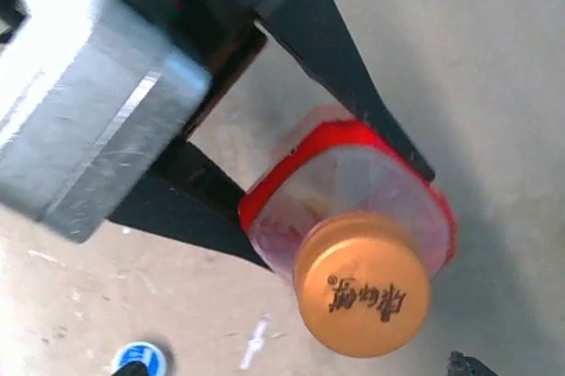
[request] If a fog effect that thickens with distance were added to this image, which of the orange cap near (x=363, y=285) or the small white scrap near (x=254, y=344) would look more washed out?
[reply] The small white scrap
[request] To tow the small white scrap near (x=254, y=344) over to the orange cap near (x=363, y=285), which way should the robot drag it, left or right?
[reply] Right
[request] If the camera moved only as far as the small white scrap near (x=254, y=344) is away, would it still fall short of the orange cap near (x=363, y=285)?
[reply] No
[request] With x increasing to the right across the image, is the x-coordinate of the orange cap near (x=363, y=285) less than that of the small white scrap near (x=254, y=344)?
[reply] No
